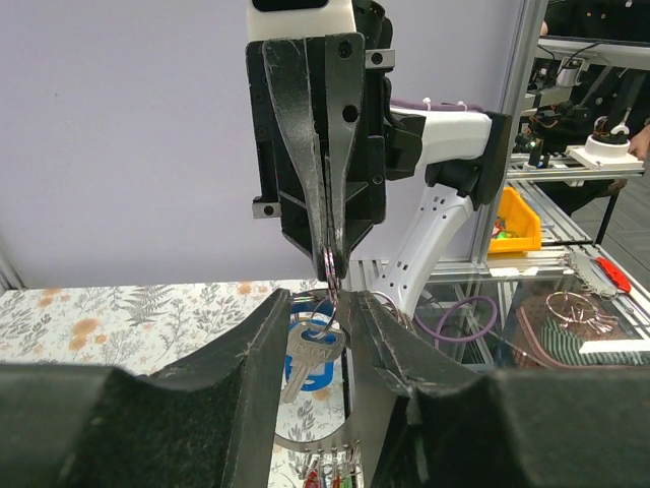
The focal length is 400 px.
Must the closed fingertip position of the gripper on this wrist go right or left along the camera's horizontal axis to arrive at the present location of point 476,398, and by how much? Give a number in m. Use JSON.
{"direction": "right", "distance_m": 0.018}

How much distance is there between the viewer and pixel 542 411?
3.1cm

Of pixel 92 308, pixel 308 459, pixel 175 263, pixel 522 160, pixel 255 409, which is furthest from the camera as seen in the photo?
pixel 522 160

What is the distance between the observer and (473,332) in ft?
2.288

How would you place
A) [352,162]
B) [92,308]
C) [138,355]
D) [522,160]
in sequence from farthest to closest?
[522,160], [92,308], [138,355], [352,162]

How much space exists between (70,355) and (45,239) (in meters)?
0.291

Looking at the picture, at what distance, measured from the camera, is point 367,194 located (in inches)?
8.70

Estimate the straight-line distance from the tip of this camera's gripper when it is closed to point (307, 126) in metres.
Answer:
0.083

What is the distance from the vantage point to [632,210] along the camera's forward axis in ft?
8.842

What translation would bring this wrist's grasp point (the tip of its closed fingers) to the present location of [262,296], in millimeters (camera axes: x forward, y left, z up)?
(639, 126, -75)

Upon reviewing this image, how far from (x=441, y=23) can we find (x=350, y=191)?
55.7 cm

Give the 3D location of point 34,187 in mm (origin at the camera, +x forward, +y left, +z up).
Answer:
(755, 569, 120)

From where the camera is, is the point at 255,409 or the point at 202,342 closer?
the point at 255,409

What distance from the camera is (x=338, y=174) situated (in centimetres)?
17.1

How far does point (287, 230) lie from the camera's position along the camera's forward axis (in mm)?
214

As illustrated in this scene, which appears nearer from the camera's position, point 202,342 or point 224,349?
point 224,349

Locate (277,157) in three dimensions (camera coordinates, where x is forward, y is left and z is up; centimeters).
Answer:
(21.0, 2.6, 4.9)

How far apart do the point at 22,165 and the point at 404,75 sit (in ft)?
2.353

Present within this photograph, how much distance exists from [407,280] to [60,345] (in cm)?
62.2

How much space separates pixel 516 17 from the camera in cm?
61.2

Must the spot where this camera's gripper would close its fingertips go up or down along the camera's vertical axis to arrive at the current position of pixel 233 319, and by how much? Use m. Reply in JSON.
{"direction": "down", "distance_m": 0.112}

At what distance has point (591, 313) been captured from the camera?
71.6cm

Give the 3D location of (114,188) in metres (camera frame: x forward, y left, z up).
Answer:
(0.761, 0.414, 0.118)

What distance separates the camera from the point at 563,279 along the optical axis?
2.629 feet

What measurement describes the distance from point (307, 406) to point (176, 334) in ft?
0.933

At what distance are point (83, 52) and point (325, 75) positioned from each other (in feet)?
2.087

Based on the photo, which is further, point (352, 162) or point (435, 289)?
point (435, 289)
